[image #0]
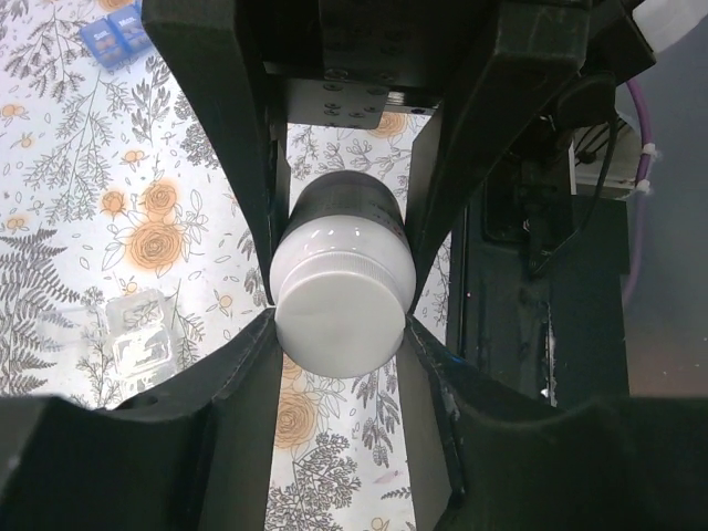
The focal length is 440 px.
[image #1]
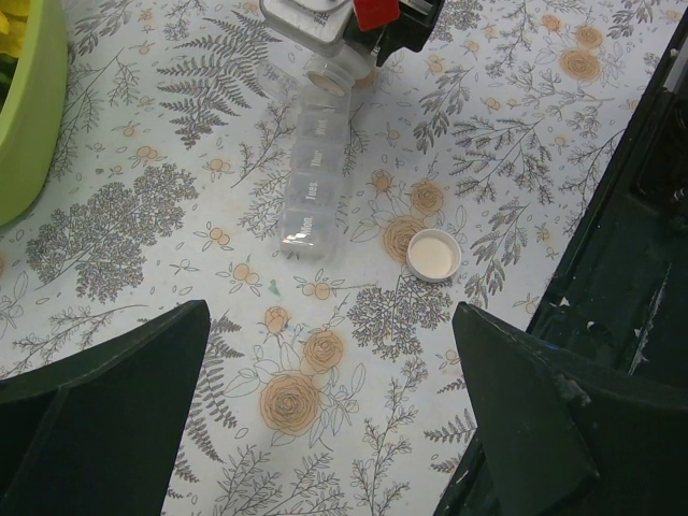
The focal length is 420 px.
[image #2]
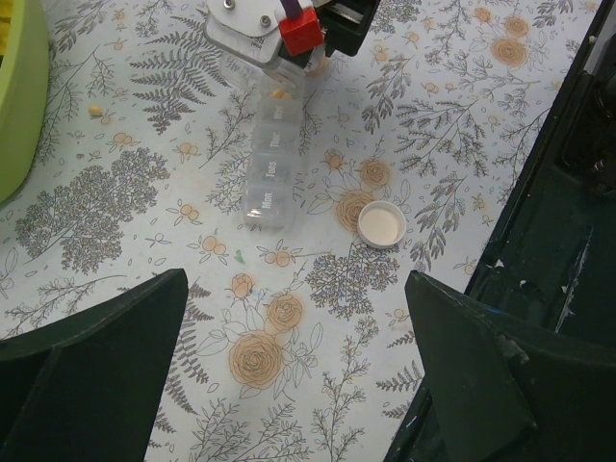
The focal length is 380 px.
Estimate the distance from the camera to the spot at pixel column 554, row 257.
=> 32.3 cm
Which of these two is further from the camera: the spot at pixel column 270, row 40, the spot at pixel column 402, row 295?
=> the spot at pixel column 402, row 295
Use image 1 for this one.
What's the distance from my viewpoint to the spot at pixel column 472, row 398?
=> 13.1 cm
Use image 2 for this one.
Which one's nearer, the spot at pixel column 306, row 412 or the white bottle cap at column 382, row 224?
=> the spot at pixel column 306, row 412
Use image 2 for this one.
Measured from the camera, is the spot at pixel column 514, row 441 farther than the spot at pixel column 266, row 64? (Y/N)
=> N
